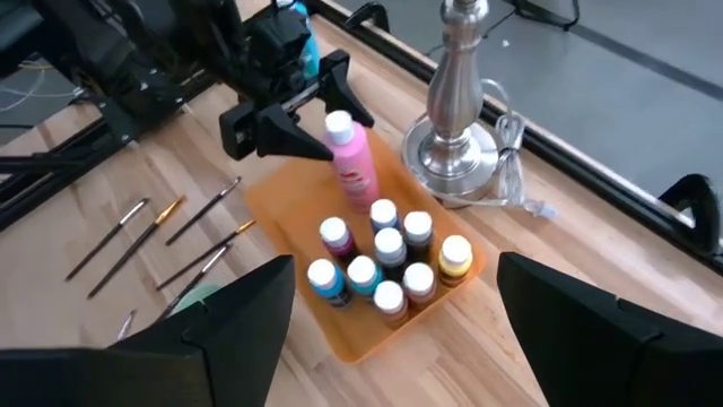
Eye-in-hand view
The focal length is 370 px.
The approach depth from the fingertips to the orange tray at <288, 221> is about 37.5 cm.
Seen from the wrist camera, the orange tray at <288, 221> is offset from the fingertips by 12.5 cm left.
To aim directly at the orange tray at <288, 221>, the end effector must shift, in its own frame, down.
